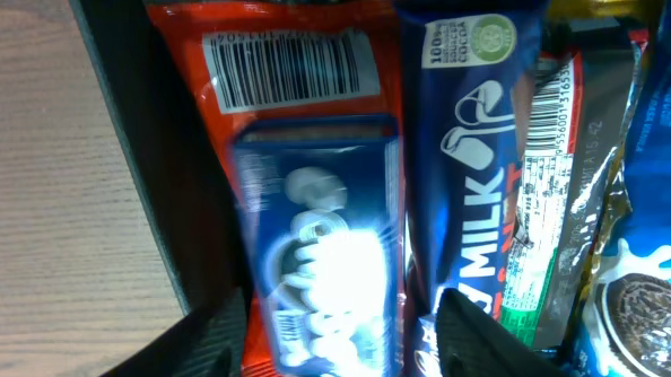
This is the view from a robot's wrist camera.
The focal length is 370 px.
Query: Find how much the blue Oreo pack at column 636, row 329 is above or below the end effector axis, per the wrist camera.
Result: It's 3.1 cm down.
Query: From the fingertips, how far forward (along the gripper axis) is the blue Oreo pack at column 636, row 329?
Result: About 2.0 cm along the axis.
Query: What is the lateral distance, with direction, from the gripper tips to the blue Oreo pack at column 636, row 329?
Result: 10.5 cm to the right.
